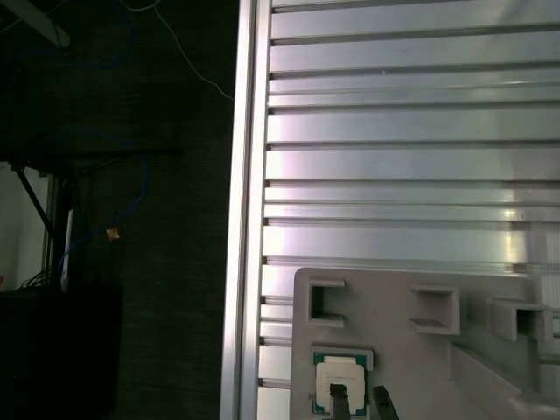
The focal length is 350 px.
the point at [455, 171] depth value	0.337 m
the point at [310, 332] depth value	0.327 m
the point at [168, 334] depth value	1.168 m
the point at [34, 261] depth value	1.103 m
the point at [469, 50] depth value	0.345 m
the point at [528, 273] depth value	0.322 m
